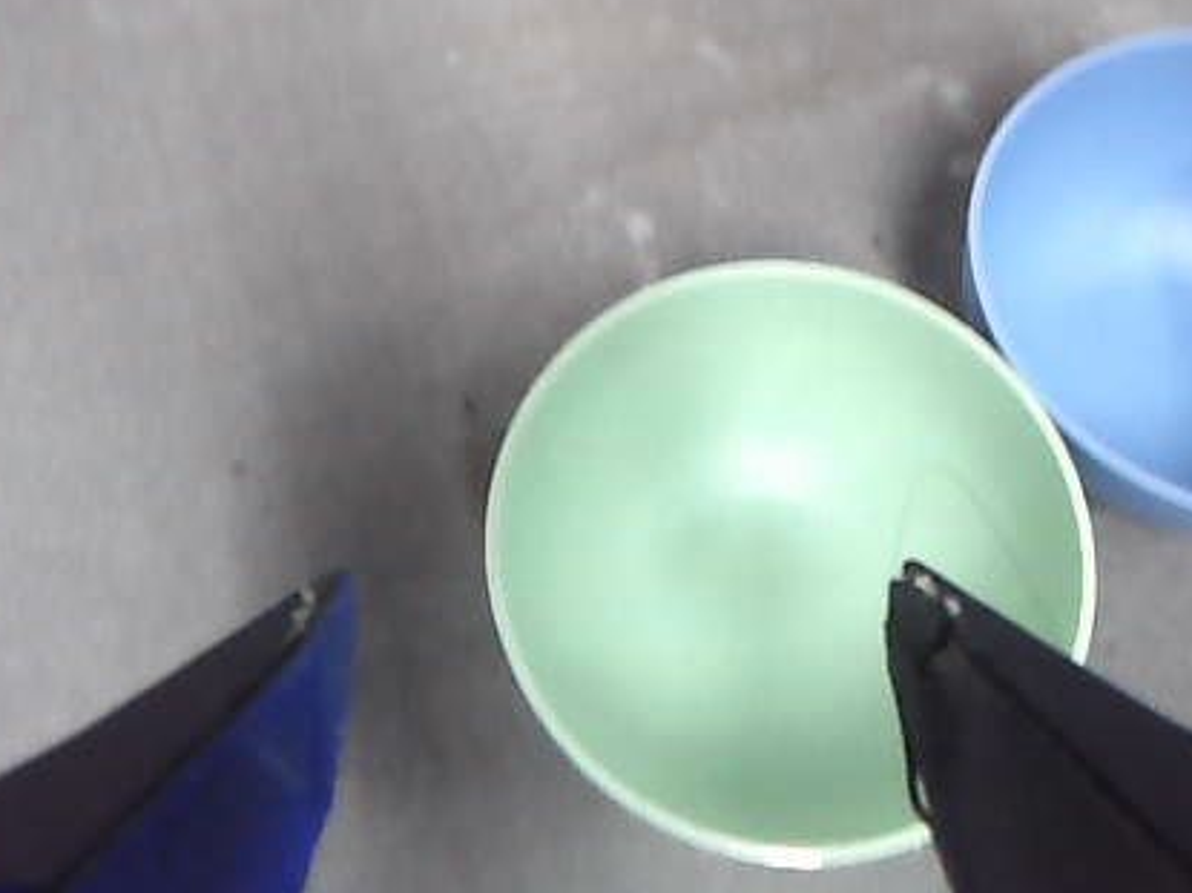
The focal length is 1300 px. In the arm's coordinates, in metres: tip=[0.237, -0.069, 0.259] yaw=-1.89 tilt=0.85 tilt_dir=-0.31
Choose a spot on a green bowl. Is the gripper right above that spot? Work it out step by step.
Green bowl: pixel (791, 552)
Where the gripper would land: (643, 887)
Gap right in the image ≈ 0.046 m
Gap up in the image ≈ 0.091 m
Image right, in the arm's axes = (cos(yaw), sin(yaw)) = (cos(-1.89), sin(-1.89)) = (-0.314, -0.949)
Image up, in the arm's axes = (-sin(yaw), cos(yaw)) = (0.949, -0.314)
Move = gap right × image right + gap up × image up = 0.046 × (-0.314, -0.949) + 0.091 × (0.949, -0.314) = (0.072, -0.072) m
Goal = tip + move = (0.237, -0.069) + (0.072, -0.072) = (0.309, -0.141) m
Distance to move = √(0.072² + (-0.072)²) = 0.102 m
Lined up (within 0.02 m)? 0.102 ≥ 0.02, so no
